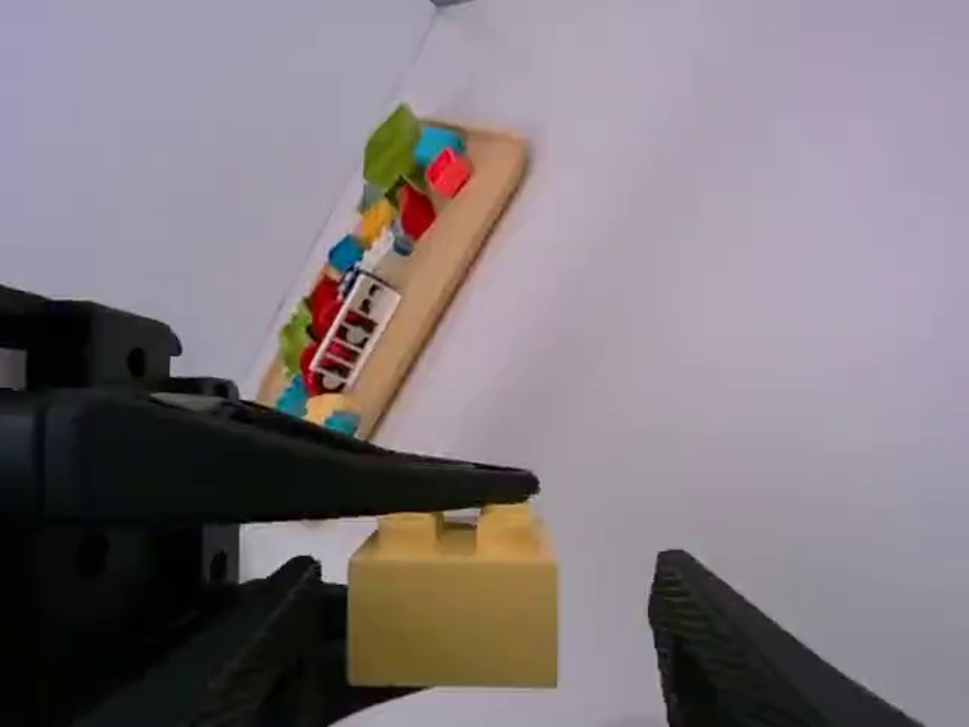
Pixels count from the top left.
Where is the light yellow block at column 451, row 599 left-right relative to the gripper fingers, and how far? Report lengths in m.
0.005 left
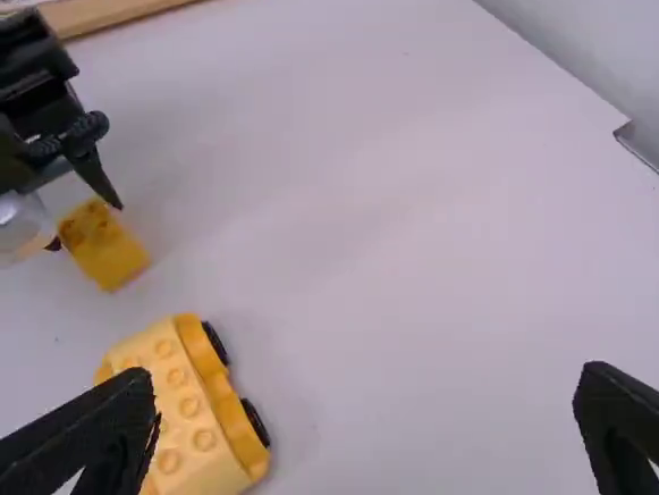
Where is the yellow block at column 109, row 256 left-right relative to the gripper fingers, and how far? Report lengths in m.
0.152 left
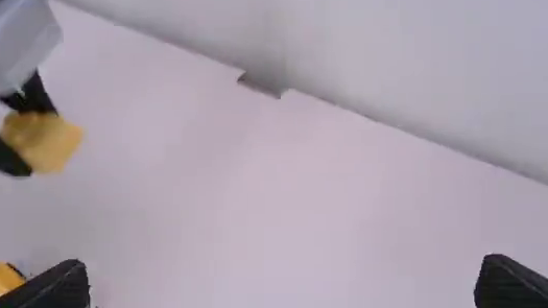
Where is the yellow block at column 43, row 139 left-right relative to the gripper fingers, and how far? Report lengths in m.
0.143 left
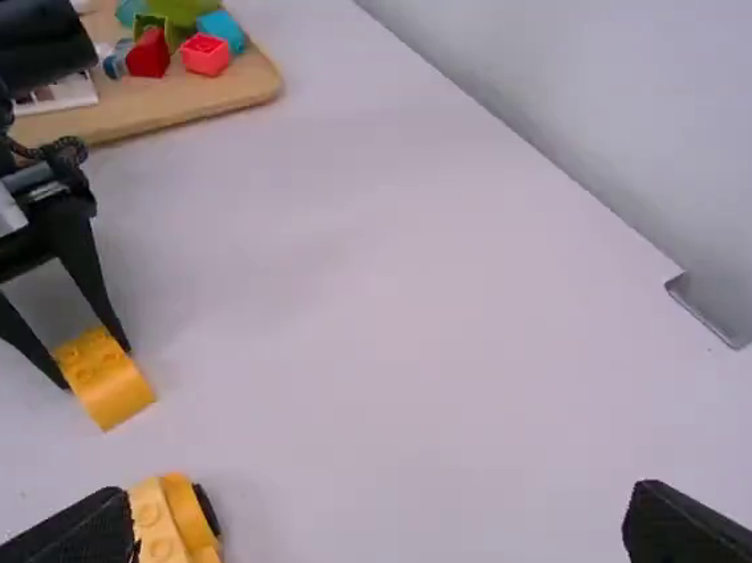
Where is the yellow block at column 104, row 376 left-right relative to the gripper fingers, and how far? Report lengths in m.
0.148 left
